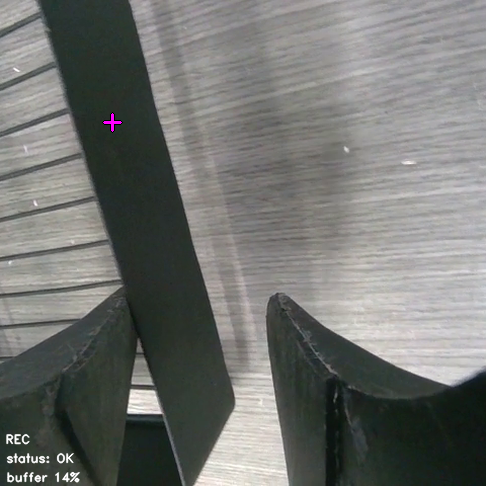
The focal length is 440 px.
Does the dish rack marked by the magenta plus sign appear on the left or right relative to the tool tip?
left
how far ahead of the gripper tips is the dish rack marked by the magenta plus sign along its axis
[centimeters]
around 3.6 centimetres
